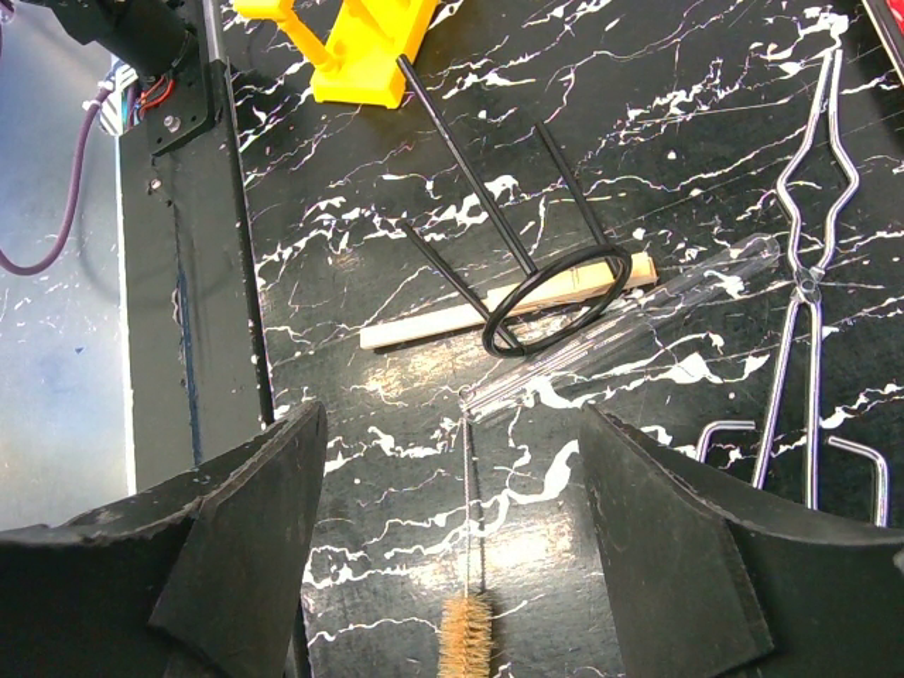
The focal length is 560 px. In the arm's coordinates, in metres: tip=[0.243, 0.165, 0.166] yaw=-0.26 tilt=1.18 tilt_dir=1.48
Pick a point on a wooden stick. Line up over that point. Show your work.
Wooden stick: at (582, 283)
Spot straight below the gripper: (563, 457)
Gap right in the picture: about 0.019 m
Gap up in the picture: about 0.089 m
Picture right, in the arm's axes = (cos(yaw), sin(yaw)) = (cos(-0.26), sin(-0.26)) = (0.966, -0.257)
Picture up, in the arm's axes = (-sin(yaw), cos(yaw)) = (0.257, 0.966)
Move = gap right * picture right + gap up * picture up = 0.019 * (0.966, -0.257) + 0.089 * (0.257, 0.966) = (0.041, 0.081) m
Goal = tip + move = (0.243, 0.165) + (0.041, 0.081) = (0.284, 0.246) m
Length of the move = sqrt(0.041^2 + 0.081^2) = 0.091 m
Lined up already (within 0.02 m)? 0.091 >= 0.02, so no
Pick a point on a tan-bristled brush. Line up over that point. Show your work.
Tan-bristled brush: at (466, 639)
Spot straight below the gripper: (563, 457)
Gap right in the picture: about -0.049 m
Gap up in the picture: about -0.088 m
Picture right, in the arm's axes = (cos(yaw), sin(yaw)) = (cos(-0.26), sin(-0.26)) = (0.966, -0.257)
Picture up, in the arm's axes = (-sin(yaw), cos(yaw)) = (0.257, 0.966)
Move = gap right * picture right + gap up * picture up = -0.049 * (0.966, -0.257) + (-0.088) * (0.257, 0.966) = (-0.070, -0.072) m
Goal = tip + move = (0.243, 0.165) + (-0.070, -0.072) = (0.173, 0.093) m
Length of the move = sqrt((-0.070)^2 + (-0.072)^2) = 0.100 m
Lined up already (within 0.02 m)? 0.100 >= 0.02, so no
